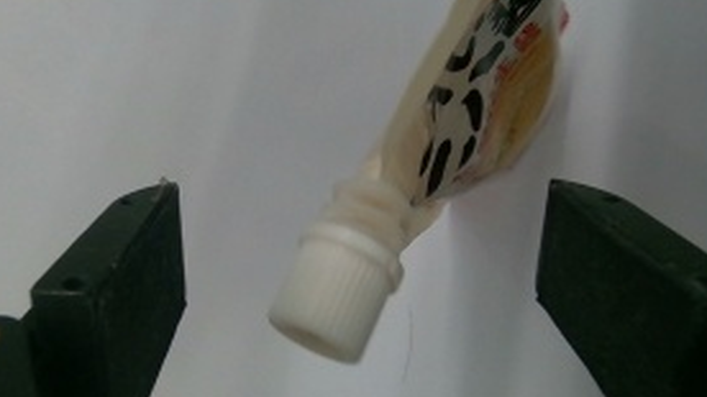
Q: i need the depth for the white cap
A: ~9.3 cm.
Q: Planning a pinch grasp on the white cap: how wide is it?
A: ~1.7 cm.
